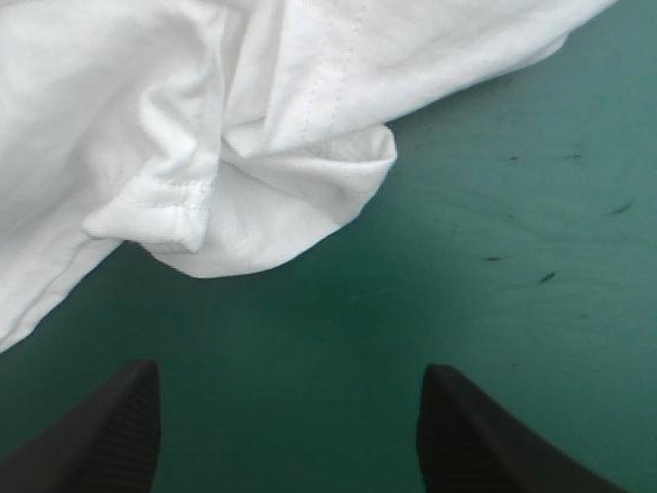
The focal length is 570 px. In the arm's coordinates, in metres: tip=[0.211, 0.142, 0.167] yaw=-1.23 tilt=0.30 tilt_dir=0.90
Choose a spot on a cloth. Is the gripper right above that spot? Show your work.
Cloth: at (210, 133)
Where the gripper would land: (325, 315)
Error right in the picture ≈ -0.030 m
Error up in the picture ≈ 0.061 m
Picture right, in the arm's axes = (cos(yaw), sin(yaw)) = (cos(-1.23), sin(-1.23)) = (0.334, -0.942)
Picture up, in the arm's axes = (-sin(yaw), cos(yaw)) = (0.942, 0.334)
Move = error right * picture right + error up * picture up = -0.030 * (0.334, -0.942) + 0.061 * (0.942, 0.334) = (0.047, 0.049) m
New position = tip + move = (0.211, 0.142) + (0.047, 0.049) = (0.258, 0.191) m
Length of the move = sqrt(0.047^2 + 0.049^2) = 0.068 m
Lined up (within 0.02 m)? 0.068 >= 0.02, so no
